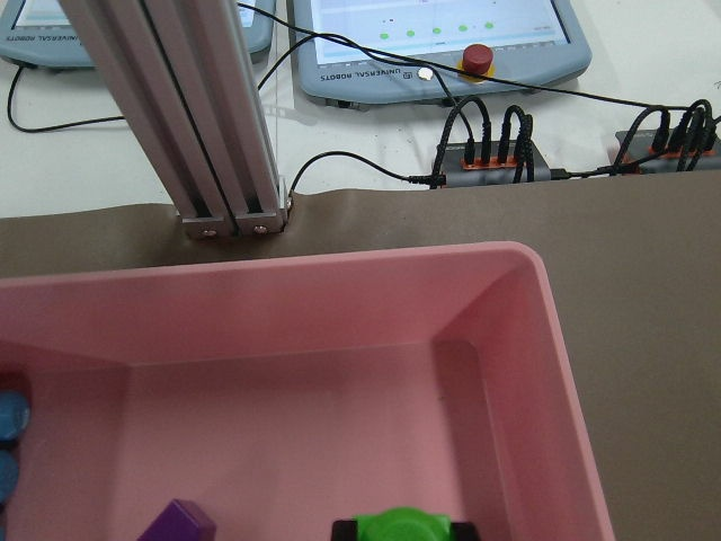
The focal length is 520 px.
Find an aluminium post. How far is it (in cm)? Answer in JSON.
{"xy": [204, 113], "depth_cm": 25.0}
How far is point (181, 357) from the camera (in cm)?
30.7
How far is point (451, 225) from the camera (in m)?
0.357
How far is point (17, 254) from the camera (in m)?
0.348
